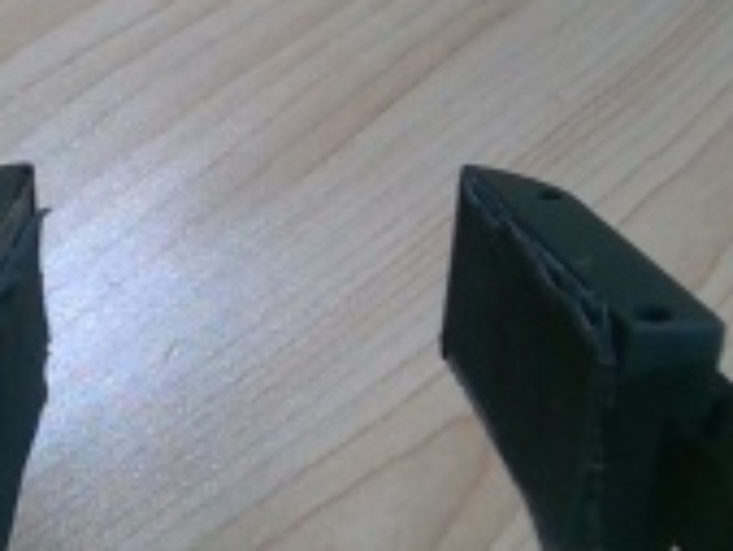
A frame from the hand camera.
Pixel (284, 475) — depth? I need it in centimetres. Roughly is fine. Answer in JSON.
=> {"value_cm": 15}
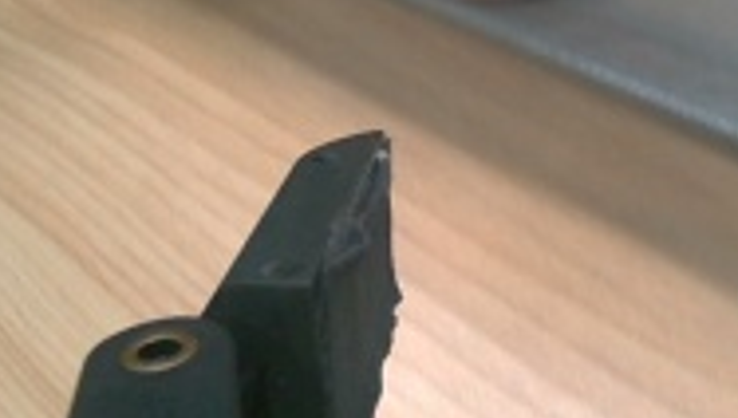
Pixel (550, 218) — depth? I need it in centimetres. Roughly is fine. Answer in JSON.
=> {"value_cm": 24}
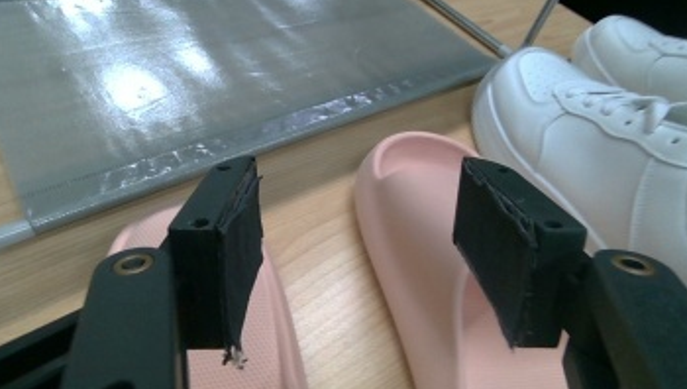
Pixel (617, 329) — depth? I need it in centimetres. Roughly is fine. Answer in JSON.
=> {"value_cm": 6}
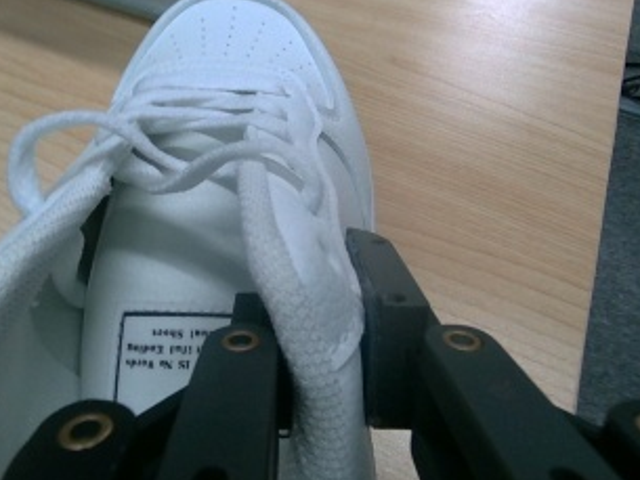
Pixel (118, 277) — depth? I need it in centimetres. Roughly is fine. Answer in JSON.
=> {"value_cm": 10}
